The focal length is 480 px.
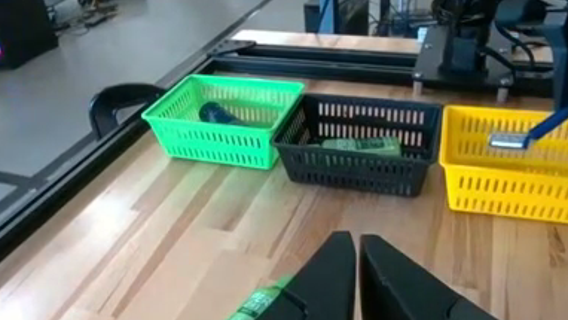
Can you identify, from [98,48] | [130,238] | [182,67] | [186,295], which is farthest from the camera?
[98,48]

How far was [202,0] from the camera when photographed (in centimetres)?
441.2

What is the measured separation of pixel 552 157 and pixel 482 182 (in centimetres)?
12.4

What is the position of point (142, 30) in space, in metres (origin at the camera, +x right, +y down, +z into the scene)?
(-1.110, -1.014, 3.899)

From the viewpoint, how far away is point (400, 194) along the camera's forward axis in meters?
0.47

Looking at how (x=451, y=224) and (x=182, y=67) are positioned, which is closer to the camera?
(x=451, y=224)

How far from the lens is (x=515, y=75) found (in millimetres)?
622

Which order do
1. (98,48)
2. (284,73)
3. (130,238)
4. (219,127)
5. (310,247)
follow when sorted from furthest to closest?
(98,48) > (284,73) > (219,127) > (130,238) > (310,247)

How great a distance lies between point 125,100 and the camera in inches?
25.03

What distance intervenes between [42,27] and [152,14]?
36.01 inches

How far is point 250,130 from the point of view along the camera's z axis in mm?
486

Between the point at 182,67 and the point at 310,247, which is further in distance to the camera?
the point at 182,67

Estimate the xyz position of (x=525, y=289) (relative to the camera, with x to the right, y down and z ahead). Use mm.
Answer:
(186, 100, 356)

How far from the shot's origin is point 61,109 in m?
2.81

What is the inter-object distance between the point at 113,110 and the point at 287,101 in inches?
9.21

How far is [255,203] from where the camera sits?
1.570 ft

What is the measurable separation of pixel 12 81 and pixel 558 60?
137.08 inches

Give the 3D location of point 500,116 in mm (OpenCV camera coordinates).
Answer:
(218, -43, 475)

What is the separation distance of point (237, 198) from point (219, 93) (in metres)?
0.17

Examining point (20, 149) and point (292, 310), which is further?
point (20, 149)

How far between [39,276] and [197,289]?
5.60 inches

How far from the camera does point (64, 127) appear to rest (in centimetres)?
262.5

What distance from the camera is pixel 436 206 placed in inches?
17.68
